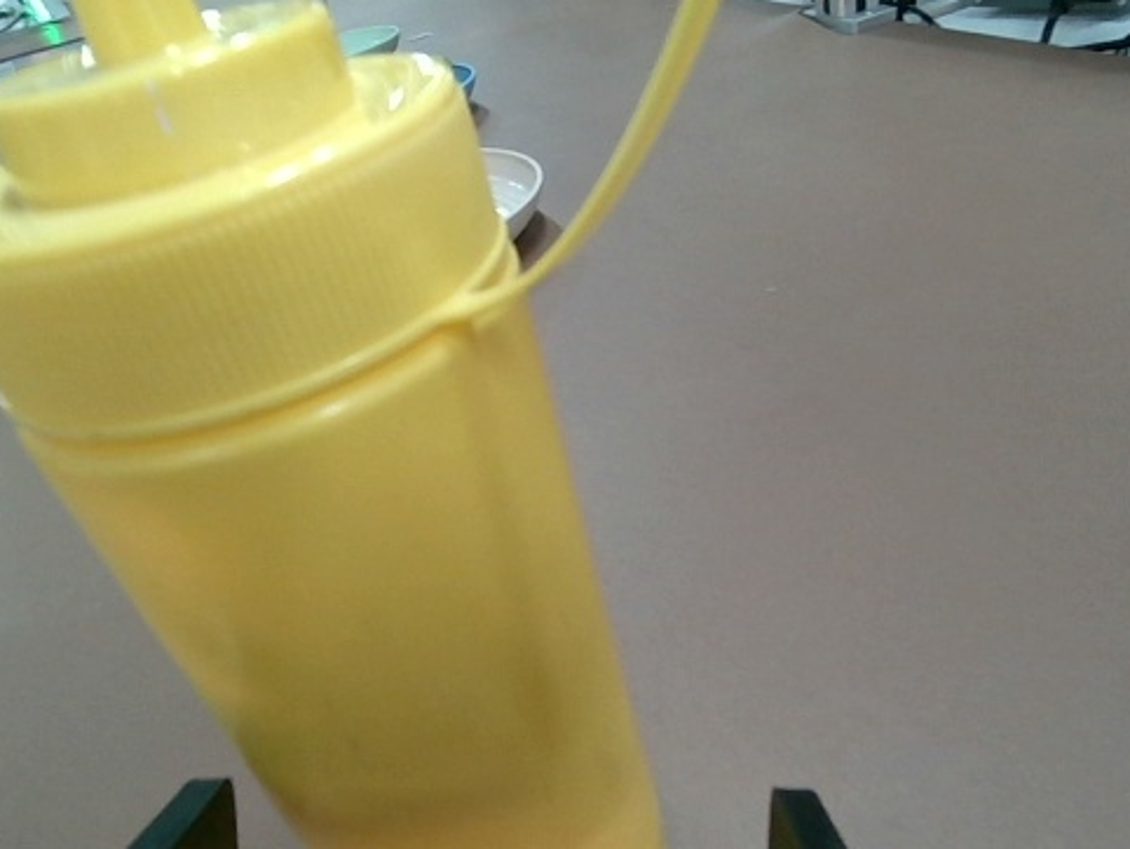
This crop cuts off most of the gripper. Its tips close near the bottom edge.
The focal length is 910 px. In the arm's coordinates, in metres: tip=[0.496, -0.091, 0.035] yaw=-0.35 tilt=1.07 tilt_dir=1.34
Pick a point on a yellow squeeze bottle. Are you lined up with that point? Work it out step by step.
Yellow squeeze bottle: at (228, 280)
Where the gripper would land if lowered straight down: (510, 807)
Offset right in the image: about 0.005 m, ignoring height (the point only appears left of the landing spot because of the viewpoint)
Offset up in the image: about -0.023 m, ignoring height (the point only appears above the landing spot because of the viewpoint)
Image right, in the arm's axes = (cos(yaw), sin(yaw)) = (cos(-0.35), sin(-0.35)) = (0.939, -0.343)
Image up, in the arm's axes = (-sin(yaw), cos(yaw)) = (0.343, 0.939)
Move = offset right * image right + offset up * image up = 0.005 * (0.939, -0.343) + (-0.023) * (0.343, 0.939) = (-0.003, -0.023) m
Target = tip + move = (0.496, -0.091) + (-0.003, -0.023) = (0.493, -0.114) m
Length of the move = sqrt((-0.003)^2 + (-0.023)^2) = 0.023 m
Lined up (within 0.02 m)? 0.023 >= 0.02, so no
